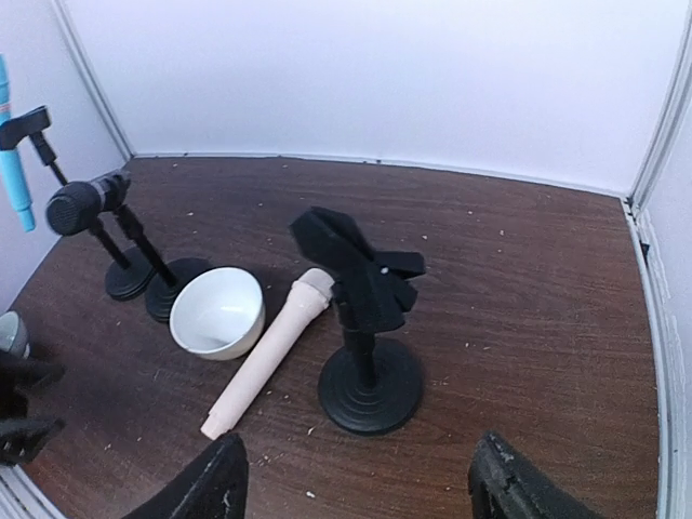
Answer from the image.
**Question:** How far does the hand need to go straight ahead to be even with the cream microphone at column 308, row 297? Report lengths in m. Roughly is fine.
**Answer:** 0.30 m

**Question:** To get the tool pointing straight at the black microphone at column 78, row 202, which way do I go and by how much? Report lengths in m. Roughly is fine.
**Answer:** Left by 0.24 m; up by 0.03 m

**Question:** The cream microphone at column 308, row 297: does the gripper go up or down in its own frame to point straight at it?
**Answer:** Down

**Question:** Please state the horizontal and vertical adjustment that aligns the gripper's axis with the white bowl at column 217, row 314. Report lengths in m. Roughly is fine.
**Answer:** Left by 0.17 m; down by 0.16 m

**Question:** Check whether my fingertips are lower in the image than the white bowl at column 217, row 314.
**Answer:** Yes

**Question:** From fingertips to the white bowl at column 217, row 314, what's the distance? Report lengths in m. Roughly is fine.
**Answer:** 0.39 m

